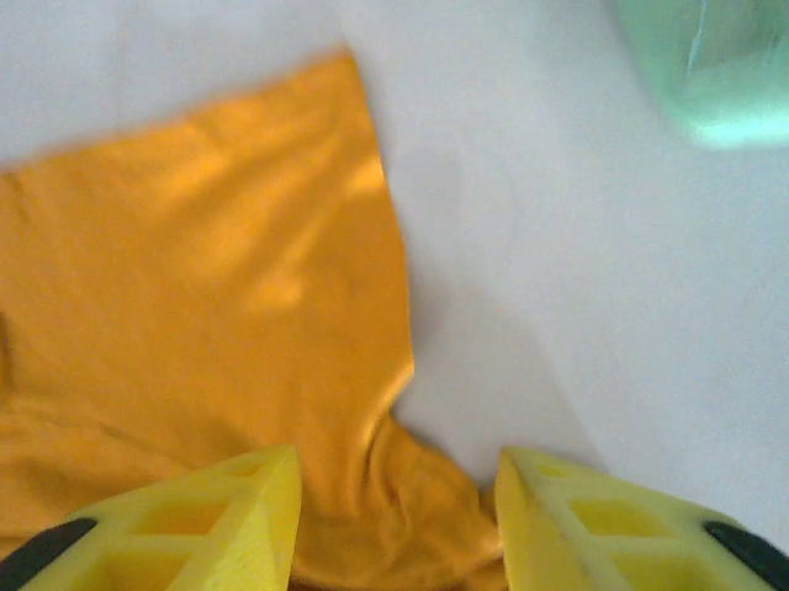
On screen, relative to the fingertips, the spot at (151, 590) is lower.
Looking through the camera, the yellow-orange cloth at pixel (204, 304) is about 0.18 m away.
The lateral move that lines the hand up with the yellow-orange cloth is 0.07 m to the left.
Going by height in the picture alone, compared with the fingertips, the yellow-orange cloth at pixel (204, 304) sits higher.
